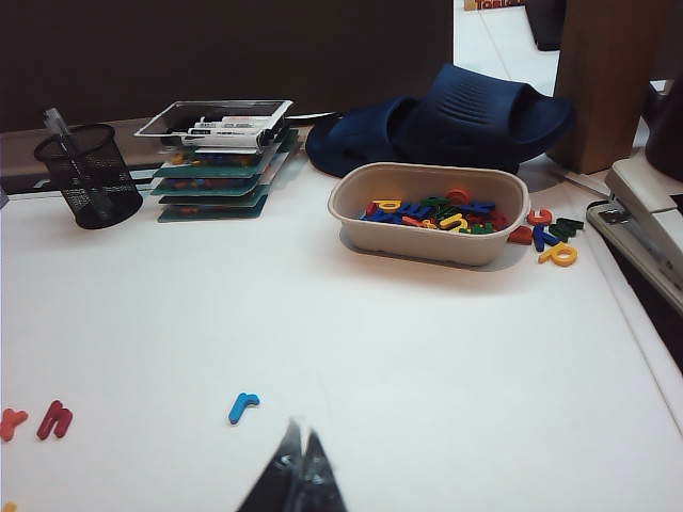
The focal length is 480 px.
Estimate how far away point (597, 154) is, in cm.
53.9
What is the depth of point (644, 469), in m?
0.298
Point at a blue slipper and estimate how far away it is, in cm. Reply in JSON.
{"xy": [475, 120], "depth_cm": 50.4}
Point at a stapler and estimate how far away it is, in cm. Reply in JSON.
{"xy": [638, 221], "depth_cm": 42.3}
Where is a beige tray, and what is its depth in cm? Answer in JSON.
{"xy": [407, 181], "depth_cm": 53.4}
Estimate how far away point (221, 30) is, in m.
0.658
